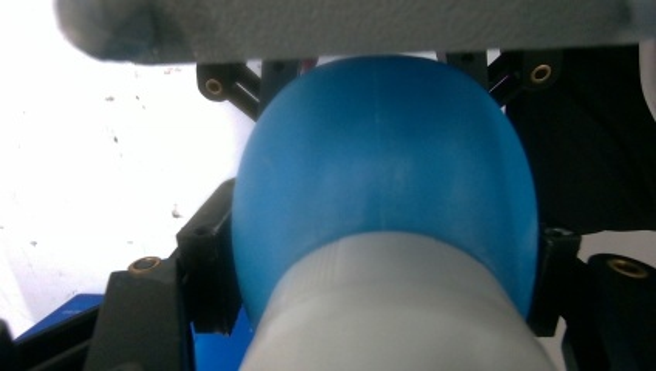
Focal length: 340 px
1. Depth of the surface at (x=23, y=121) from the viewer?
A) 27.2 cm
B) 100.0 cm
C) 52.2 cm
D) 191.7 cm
A
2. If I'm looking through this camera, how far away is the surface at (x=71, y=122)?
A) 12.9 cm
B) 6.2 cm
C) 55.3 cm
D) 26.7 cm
D
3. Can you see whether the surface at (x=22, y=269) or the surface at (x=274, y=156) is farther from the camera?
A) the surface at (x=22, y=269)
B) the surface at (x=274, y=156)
A
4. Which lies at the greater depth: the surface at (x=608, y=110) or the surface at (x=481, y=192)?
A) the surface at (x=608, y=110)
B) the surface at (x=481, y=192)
A
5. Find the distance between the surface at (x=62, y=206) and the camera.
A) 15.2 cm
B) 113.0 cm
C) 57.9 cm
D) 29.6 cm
D
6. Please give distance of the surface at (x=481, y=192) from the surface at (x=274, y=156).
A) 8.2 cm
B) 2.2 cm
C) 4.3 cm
C
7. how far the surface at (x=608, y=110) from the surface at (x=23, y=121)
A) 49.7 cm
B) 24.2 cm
A
